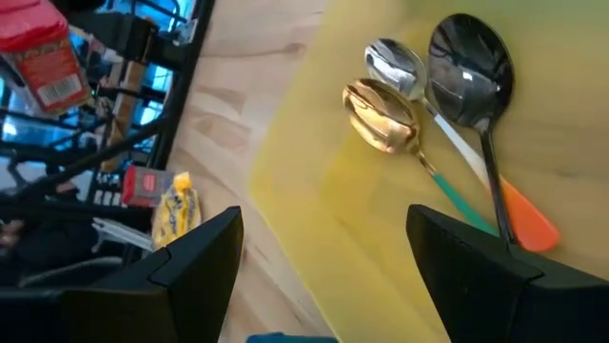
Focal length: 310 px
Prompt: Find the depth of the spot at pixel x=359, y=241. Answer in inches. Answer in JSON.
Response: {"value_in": 9.3}

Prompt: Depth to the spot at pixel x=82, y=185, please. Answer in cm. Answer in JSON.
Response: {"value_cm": 169.9}

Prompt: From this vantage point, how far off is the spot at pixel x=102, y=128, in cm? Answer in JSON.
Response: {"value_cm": 162.8}

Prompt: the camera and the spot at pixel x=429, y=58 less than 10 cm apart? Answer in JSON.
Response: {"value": false}

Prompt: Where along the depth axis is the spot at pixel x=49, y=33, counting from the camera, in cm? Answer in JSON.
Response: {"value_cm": 21.3}

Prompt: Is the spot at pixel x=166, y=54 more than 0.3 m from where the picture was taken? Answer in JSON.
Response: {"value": true}

